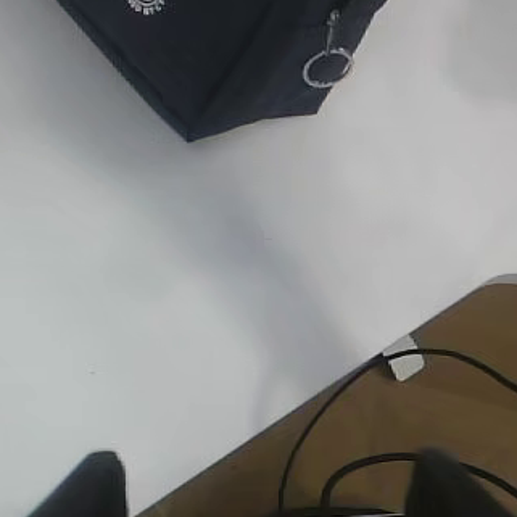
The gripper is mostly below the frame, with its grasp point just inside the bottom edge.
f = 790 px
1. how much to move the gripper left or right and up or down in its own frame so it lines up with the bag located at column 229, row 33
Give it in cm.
The gripper should go 1.7 centimetres left and 5.3 centimetres up.
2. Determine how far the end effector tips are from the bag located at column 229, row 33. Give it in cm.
About 32.7 centimetres from the bag.
